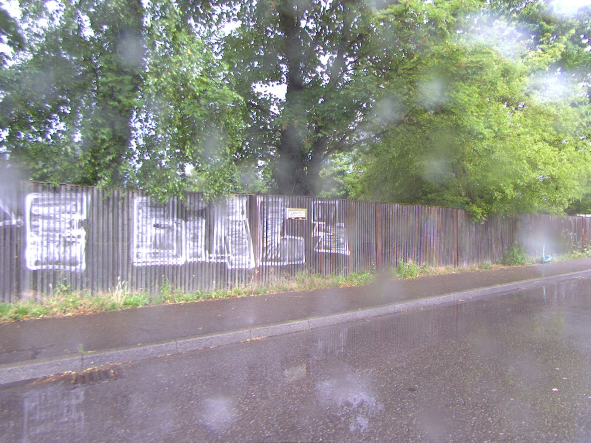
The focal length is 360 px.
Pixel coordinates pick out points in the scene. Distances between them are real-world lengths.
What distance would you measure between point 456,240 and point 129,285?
1067cm

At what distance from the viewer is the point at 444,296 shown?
25.1ft

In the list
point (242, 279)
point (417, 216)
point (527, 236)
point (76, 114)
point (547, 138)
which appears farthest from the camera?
point (527, 236)

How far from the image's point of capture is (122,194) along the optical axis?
21.4 ft

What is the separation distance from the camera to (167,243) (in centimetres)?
694

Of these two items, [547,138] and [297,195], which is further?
[547,138]

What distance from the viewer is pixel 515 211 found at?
15.4 m

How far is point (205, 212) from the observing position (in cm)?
729

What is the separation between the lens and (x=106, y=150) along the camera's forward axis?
6.20 metres

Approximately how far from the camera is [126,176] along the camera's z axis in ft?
21.6

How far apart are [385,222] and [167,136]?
6600 millimetres

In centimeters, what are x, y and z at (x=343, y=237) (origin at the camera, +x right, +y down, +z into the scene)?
(124, 40, 950)

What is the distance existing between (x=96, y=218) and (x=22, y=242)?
3.60ft

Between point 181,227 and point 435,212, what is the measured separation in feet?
27.9

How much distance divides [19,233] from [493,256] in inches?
577

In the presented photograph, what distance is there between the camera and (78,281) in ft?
20.2

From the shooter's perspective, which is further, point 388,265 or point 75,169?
point 388,265

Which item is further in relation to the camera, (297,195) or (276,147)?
(276,147)

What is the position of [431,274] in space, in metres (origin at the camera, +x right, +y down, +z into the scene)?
(3.88, 1.44, 10.40)

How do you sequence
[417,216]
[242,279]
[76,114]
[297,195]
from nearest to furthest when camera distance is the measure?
[76,114], [242,279], [297,195], [417,216]

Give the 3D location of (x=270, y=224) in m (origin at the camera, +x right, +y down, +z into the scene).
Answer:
(-0.56, 0.07, 8.10)

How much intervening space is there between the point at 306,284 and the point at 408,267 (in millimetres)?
3581

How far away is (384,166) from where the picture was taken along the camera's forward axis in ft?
41.8
